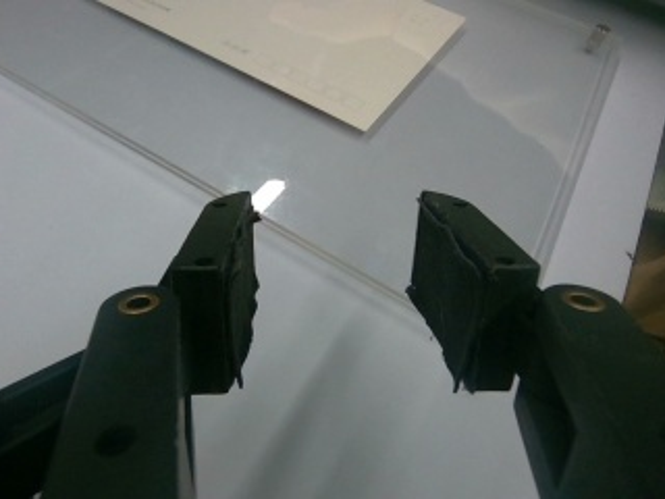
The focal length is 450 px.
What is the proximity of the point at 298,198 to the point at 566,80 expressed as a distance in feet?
0.61

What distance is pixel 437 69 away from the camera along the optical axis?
0.25 meters

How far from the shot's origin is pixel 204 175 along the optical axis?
0.590 ft

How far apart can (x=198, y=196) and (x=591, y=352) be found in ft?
0.47

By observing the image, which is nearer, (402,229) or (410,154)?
(402,229)

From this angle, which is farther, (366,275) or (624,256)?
(624,256)

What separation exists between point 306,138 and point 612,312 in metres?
0.15

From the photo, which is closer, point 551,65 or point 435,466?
point 435,466

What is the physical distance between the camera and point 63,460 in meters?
0.05

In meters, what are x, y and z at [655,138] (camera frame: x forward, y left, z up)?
(0.245, -0.169, 0.058)

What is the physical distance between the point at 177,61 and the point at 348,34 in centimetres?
9.8

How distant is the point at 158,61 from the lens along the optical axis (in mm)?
220

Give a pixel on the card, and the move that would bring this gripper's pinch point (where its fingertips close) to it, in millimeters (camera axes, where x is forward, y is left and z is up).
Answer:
[283,40], offset (138, 26, 110)

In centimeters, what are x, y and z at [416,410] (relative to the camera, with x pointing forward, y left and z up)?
(13.8, -2.5, -4.9)

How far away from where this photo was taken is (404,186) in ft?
0.64

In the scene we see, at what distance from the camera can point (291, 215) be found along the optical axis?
0.572ft

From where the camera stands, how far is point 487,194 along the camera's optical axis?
0.20 m

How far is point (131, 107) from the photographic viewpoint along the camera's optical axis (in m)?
0.20
